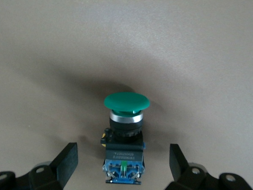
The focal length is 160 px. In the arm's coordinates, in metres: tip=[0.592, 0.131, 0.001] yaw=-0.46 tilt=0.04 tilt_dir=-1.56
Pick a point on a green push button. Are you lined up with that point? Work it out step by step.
Green push button: at (125, 132)
Spot straight below the gripper: (125, 148)
Gap right in the image ~ 0.002 m
Gap up in the image ~ 0.028 m
Image right, in the arm's axes = (cos(yaw), sin(yaw)) = (cos(-0.46), sin(-0.46)) = (0.896, -0.444)
Image up, in the arm's axes = (-sin(yaw), cos(yaw)) = (0.444, 0.896)
Move = gap right * image right + gap up * image up = 0.002 * (0.896, -0.444) + 0.028 * (0.444, 0.896) = (0.014, 0.024) m
Target = tip + move = (0.592, 0.131) + (0.014, 0.024) = (0.606, 0.155) m
Length of the move = sqrt(0.014**2 + 0.024**2) = 0.028 m
Lined up (within 0.02 m)? 0.028 >= 0.02, so no
